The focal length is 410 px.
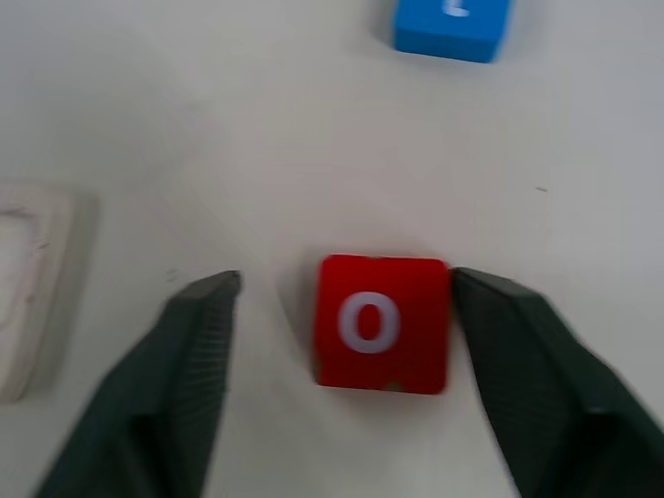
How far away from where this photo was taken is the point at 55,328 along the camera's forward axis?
120 millimetres

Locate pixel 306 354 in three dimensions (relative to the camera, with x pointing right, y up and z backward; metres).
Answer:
(-0.006, -0.030, -0.115)

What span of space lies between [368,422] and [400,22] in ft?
0.38

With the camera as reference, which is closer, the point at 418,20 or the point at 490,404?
the point at 490,404

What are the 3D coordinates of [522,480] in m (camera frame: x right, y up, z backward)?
(0.034, -0.041, -0.071)

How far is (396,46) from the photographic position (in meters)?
0.13

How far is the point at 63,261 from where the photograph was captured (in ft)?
0.40

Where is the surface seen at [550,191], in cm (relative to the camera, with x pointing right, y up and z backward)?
(6.5, 1.7, -11.8)

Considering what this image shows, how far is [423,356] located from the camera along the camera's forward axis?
0.333 feet

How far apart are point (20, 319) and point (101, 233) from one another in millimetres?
32

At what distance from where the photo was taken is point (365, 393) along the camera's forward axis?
11.1 centimetres

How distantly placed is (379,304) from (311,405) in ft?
0.11

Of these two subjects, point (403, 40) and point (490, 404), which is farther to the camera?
point (403, 40)

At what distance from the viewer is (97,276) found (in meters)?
0.12

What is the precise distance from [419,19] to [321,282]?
3.34 inches

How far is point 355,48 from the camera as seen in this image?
0.444ft

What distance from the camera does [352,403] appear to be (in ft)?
0.36

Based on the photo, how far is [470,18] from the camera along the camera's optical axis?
0.395 ft

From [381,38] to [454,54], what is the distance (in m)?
0.03
